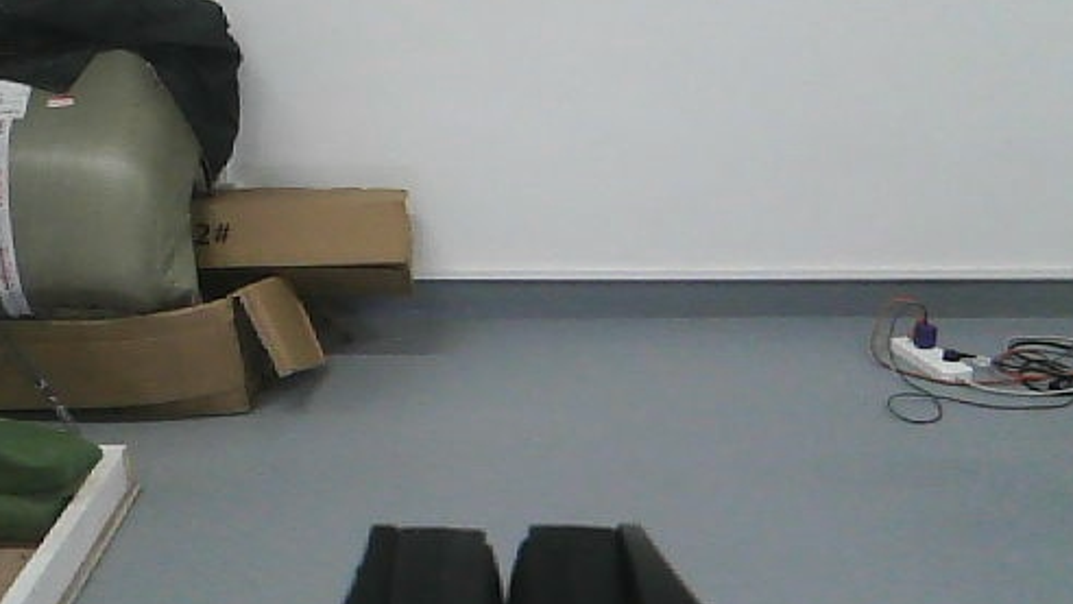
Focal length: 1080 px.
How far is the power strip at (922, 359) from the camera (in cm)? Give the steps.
Real size ≈ 18.1 cm
Edge pixels: (890, 350), (972, 374)
Size in pixels = √((972 − 890)² + (374 − 350)²) = 85 px
Distance = focal length × real size / size in pixels = 1080 × 18.1 / 85 = 230.0 cm
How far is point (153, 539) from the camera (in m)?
1.793
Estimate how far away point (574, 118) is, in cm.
256.0
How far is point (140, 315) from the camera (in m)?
2.102
